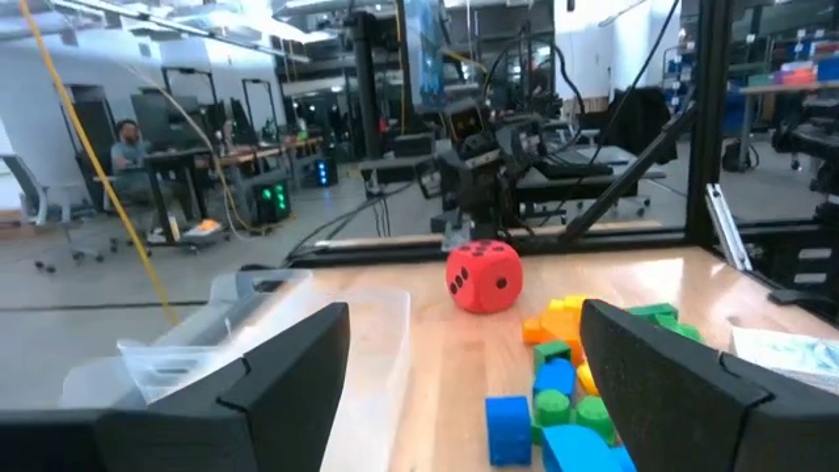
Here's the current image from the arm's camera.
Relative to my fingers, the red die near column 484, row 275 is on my right.
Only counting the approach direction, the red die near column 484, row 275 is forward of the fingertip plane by forty centimetres.
